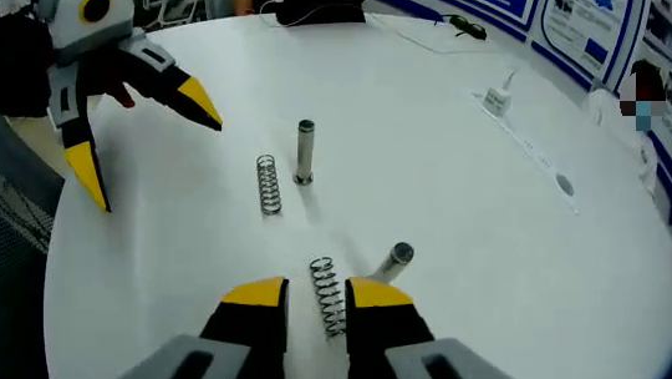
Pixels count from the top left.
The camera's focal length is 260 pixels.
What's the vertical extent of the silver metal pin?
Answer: 5.7 cm
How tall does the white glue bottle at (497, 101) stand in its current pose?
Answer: 4.2 cm
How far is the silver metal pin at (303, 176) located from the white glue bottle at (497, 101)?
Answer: 32.2 cm
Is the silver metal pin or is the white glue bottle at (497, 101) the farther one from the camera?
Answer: the white glue bottle
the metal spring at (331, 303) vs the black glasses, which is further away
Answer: the black glasses
